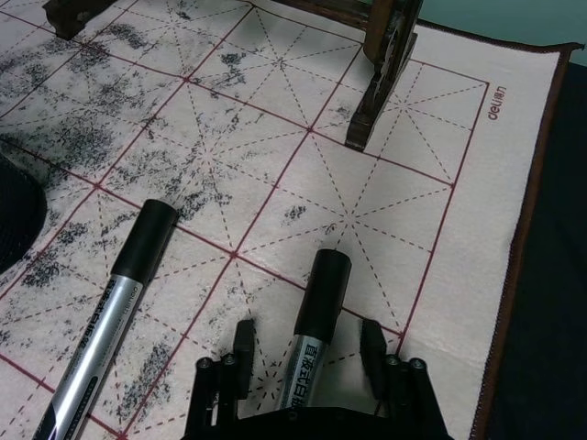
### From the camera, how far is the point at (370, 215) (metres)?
0.213

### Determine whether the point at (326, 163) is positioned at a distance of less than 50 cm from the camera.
yep

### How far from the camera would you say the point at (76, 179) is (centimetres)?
22.6

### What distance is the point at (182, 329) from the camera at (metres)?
0.184

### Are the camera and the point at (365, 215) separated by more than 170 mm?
yep

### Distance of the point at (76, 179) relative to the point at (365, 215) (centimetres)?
18.1

